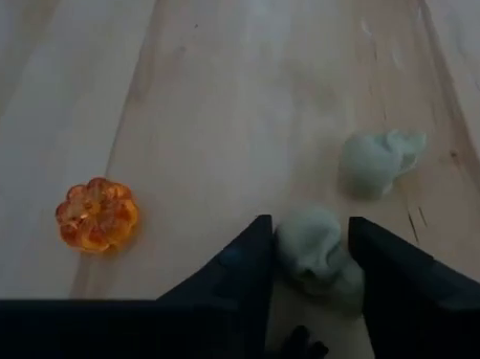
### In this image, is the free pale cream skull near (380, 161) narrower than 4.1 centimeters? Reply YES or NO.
YES

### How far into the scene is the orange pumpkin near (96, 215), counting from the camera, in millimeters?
approx. 98 millimeters

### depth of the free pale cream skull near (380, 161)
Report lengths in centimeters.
approx. 10.5 centimeters

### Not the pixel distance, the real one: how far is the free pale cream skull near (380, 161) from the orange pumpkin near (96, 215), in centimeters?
approx. 8.5 centimeters

